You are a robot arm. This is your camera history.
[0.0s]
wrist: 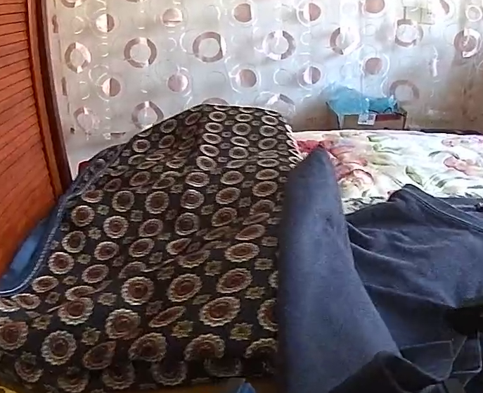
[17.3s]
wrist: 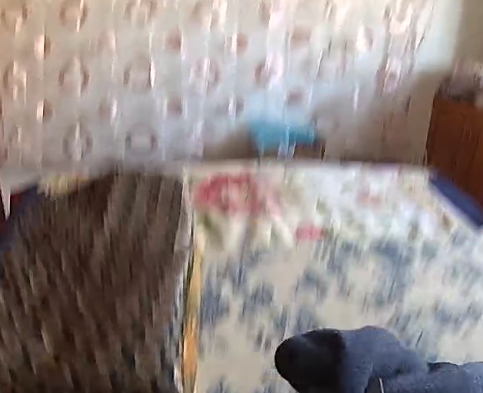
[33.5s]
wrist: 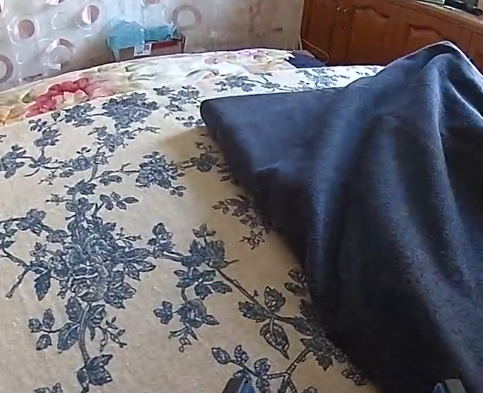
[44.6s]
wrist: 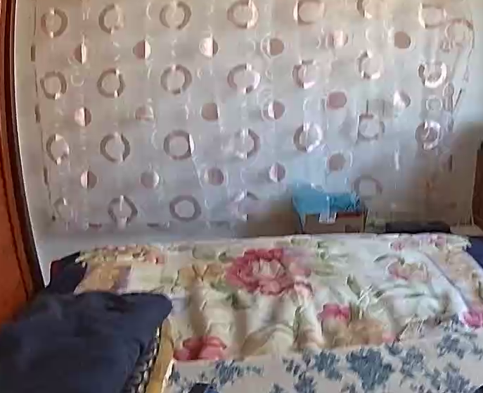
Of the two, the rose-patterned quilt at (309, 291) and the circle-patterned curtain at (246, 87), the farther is the circle-patterned curtain.
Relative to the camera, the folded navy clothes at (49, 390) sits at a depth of 31.6 centimeters.
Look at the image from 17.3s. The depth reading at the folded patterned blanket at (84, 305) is 28.2 centimeters.
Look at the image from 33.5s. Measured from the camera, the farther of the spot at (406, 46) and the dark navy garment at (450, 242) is the spot at (406, 46).
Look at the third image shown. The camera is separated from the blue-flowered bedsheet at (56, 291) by 19.8 centimeters.
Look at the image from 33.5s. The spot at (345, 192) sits 23.9 centimeters from the camera.
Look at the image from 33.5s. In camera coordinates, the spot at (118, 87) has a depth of 118.2 centimeters.
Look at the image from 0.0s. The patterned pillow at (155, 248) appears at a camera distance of 23.5 centimeters.
